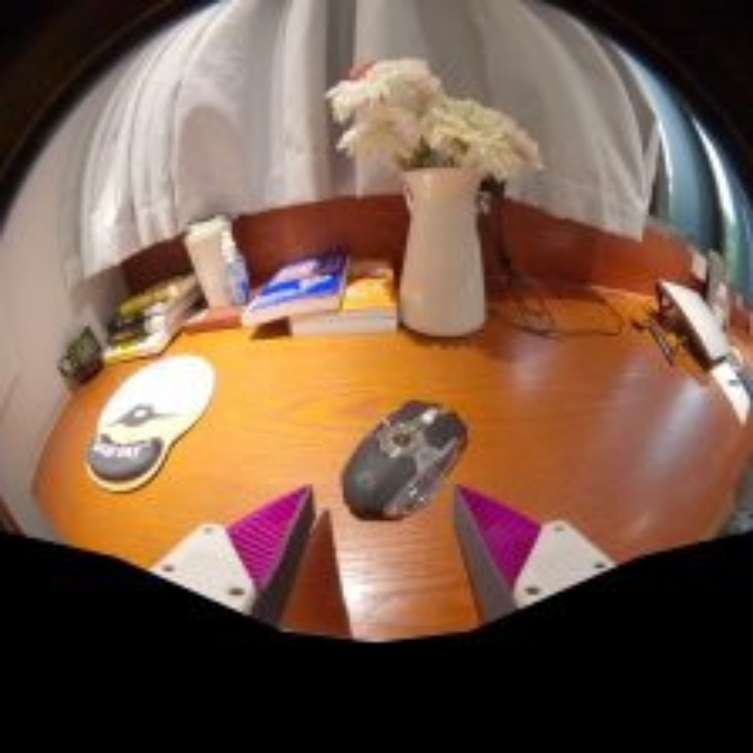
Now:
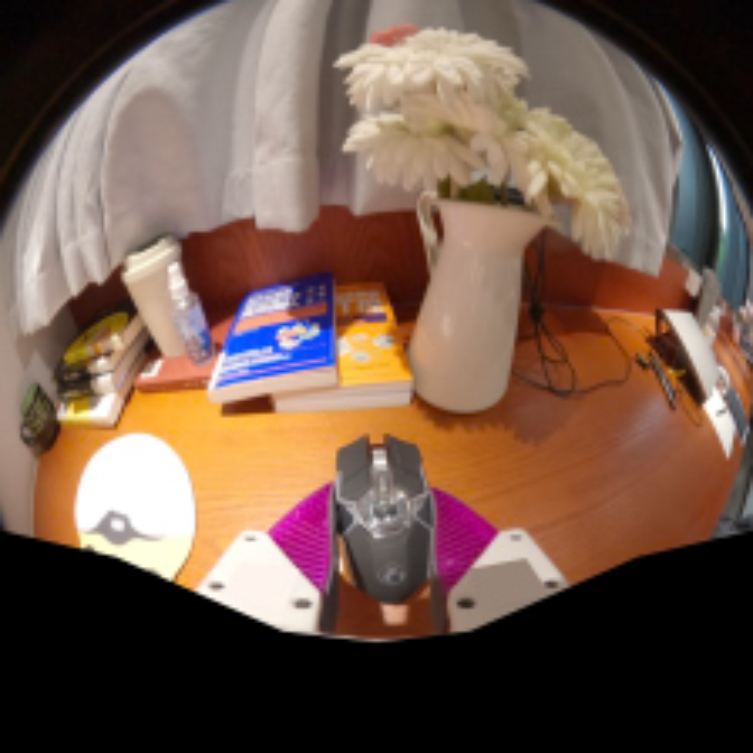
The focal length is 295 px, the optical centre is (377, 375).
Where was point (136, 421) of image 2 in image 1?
[179, 348]
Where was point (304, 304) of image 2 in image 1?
[323, 267]
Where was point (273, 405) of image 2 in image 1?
[291, 328]
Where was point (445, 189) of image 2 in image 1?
[403, 164]
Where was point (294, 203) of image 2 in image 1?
[310, 184]
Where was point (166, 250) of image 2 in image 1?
[221, 223]
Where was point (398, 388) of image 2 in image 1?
[386, 314]
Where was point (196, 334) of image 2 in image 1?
[238, 284]
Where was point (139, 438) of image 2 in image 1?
[179, 358]
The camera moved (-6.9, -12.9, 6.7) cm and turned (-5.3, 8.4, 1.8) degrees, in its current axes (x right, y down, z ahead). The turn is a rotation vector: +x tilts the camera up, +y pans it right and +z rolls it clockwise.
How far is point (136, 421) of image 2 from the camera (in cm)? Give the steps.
Same point in image 1: (179, 348)
Lens distortion: too large to triangulate
Depth by eye ≈ 29.3 cm
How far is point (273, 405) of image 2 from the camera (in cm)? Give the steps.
Same point in image 1: (291, 328)
Lens distortion: small
Without the rotation = (291, 328) rotated by (5.3, -8.4, -1.8) degrees = (237, 300)
Disparity in y = 300 − 405 = -105 px
Pixels from centre = 300 − 375 = -75 px
Depth = (focal length × move down − pixels from centre × move ahead) / disparity = (295 × (-12.9) − (-75) × 6.7) / (-105) = (-3805.5 − (-502.5)) / (-105) = -3303 / (-105) = 31.5 cm
